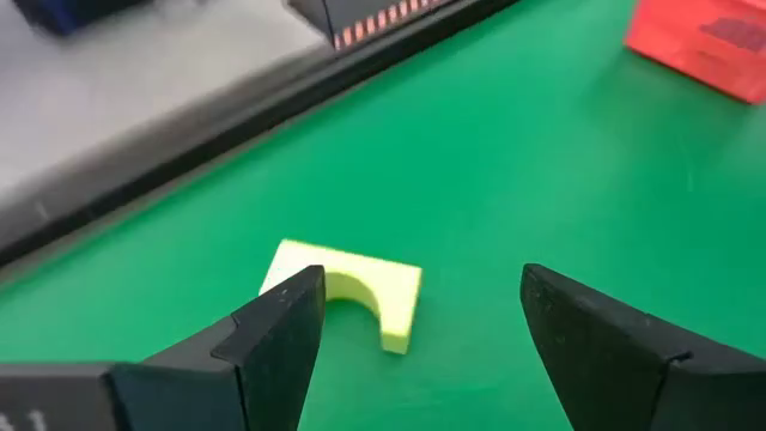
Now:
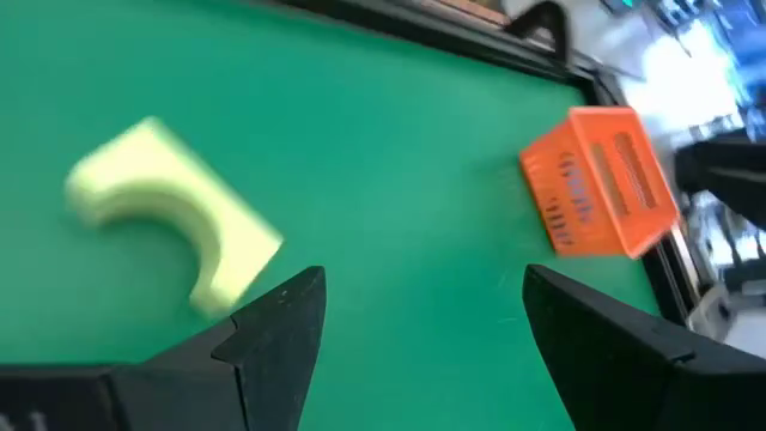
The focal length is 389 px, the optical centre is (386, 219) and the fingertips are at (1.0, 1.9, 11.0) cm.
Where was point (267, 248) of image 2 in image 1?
[408, 280]
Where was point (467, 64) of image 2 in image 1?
[512, 11]
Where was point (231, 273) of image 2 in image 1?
[392, 313]
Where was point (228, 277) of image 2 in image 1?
[391, 318]
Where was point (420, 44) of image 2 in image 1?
[468, 28]
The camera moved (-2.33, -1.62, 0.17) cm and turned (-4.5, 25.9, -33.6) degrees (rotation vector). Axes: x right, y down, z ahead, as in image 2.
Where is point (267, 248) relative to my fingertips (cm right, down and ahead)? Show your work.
Match in image 1: (408, 280)
Lens distortion: small
With the camera's turn undone = (408, 280) rotated by (4.5, -25.9, 33.6) degrees = (202, 203)
Parallax in x = 202 - 267 = -65 px
Pixels from centre = 202 - 386 = -184 px
Depth = (focal length * move right - pixels from centre * move ahead) / parallax = (389 * (-2.33) - (-184) * 0.17) / (-65) = (-906.37 - (-31.28)) / (-65) = -875.09 / (-65) = 13.5 cm
Right of the camera = (x - centre x) * depth / focal length = (267 - 386) * 13.5 / 389 = -4.1 cm
Down from the camera = (y - centre y) * depth / focal length = (248 - 219) * 13.5 / 389 = 1.0 cm
From the fingertips = (right, down, depth) - fingertips = (-4.1, 1.0, 13.5) - (1.0, 1.9, 11.0) = (-5.1, -0.9, 2.5) cm
Would the fingertips close on that exact spot? no
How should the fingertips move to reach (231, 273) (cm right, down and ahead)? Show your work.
Match in image 1: (392, 313)
Lens distortion: small
With the camera's turn undone = (392, 313) rotated by (4.5, -25.9, 33.6) degrees = (163, 224)
Parallax in x = 163 - 231 = -68 px
Pixels from centre = 163 - 386 = -223 px
Depth = (focal length * move right - pixels from centre * move ahead) / parallax = (389 * (-2.33) - (-223) * 0.17) / (-68) = (-906.37 - (-37.91)) / (-68) = -868.46 / (-68) = 12.8 cm
Right of the camera = (x - centre x) * depth / focal length = (231 - 386) * 12.8 / 389 = -5.1 cm
Down from the camera = (y - centre y) * depth / focal length = (273 - 219) * 12.8 / 389 = 1.8 cm
From the fingertips = (right, down, depth) - fingertips = (-5.1, 1.8, 12.8) - (1.0, 1.9, 11.0) = (-6.1, -0.1, 1.8) cm
Would the fingertips close on that exact spot? no
